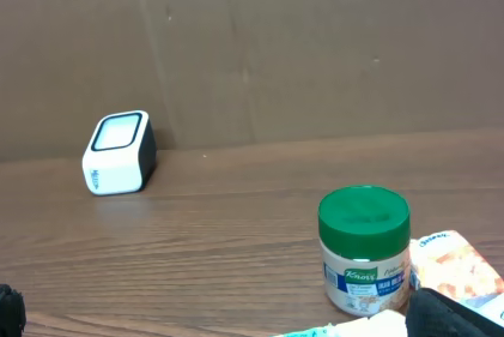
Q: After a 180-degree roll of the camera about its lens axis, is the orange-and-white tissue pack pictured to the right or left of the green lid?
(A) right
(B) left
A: (B)
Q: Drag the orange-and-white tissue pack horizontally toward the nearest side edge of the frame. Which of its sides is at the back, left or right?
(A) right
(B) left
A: (B)
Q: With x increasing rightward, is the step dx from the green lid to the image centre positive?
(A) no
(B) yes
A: (A)
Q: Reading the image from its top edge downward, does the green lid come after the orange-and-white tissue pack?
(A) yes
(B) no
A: (B)
